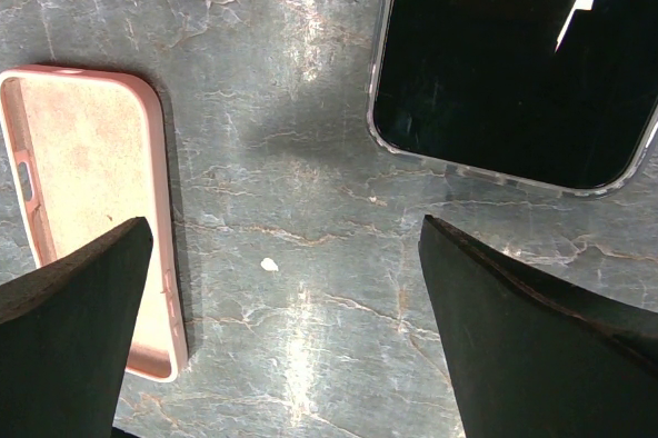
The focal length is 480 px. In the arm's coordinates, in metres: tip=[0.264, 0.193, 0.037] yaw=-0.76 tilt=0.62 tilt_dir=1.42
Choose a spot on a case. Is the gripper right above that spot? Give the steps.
Case: pixel (81, 116)
Spot straight below the gripper: (314, 193)
Error right in the image ≈ -0.100 m
Error up in the image ≈ 0.021 m
Image right, in the arm's axes = (cos(yaw), sin(yaw)) = (cos(-0.76), sin(-0.76)) = (0.725, -0.689)
Image up, in the arm's axes = (-sin(yaw), cos(yaw)) = (0.689, 0.725)
Move = error right × image right + error up × image up = -0.100 × (0.725, -0.689) + 0.021 × (0.689, 0.725) = (-0.058, 0.084) m
Goal = tip + move = (0.264, 0.193) + (-0.058, 0.084) = (0.206, 0.277) m
Distance to move = √((-0.058)² + 0.084²) = 0.102 m
Lined up (within 0.02 m)? 0.102 ≥ 0.02, so no
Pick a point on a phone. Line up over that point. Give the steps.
Phone: pixel (549, 5)
Spot straight below the gripper: (314, 193)
Error right in the image ≈ 0.065 m
Error up in the image ≈ 0.066 m
Image right, in the arm's axes = (cos(yaw), sin(yaw)) = (cos(-0.76), sin(-0.76)) = (0.725, -0.689)
Image up, in the arm's axes = (-sin(yaw), cos(yaw)) = (0.689, 0.725)
Move = error right × image right + error up × image up = 0.065 × (0.725, -0.689) + 0.066 × (0.689, 0.725) = (0.093, 0.003) m
Goal = tip + move = (0.264, 0.193) + (0.093, 0.003) = (0.357, 0.196) m
Distance to move = √(0.093² + 0.003²) = 0.093 m
Lined up before moving (within 0.02 m)? 0.093 ≥ 0.02, so no
